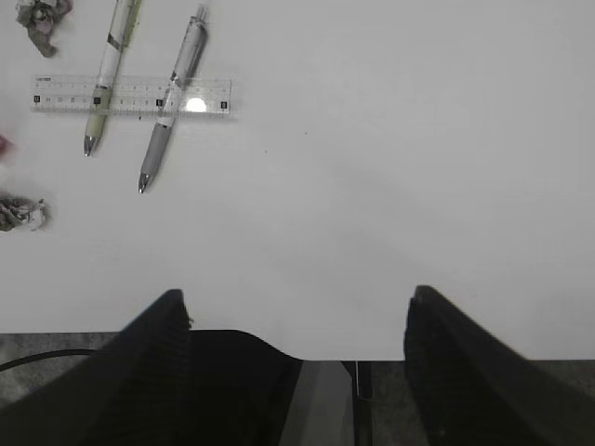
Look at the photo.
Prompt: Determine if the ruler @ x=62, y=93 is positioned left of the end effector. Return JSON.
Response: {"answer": true}

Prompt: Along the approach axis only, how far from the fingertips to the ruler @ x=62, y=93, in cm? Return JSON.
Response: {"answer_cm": 26.6}

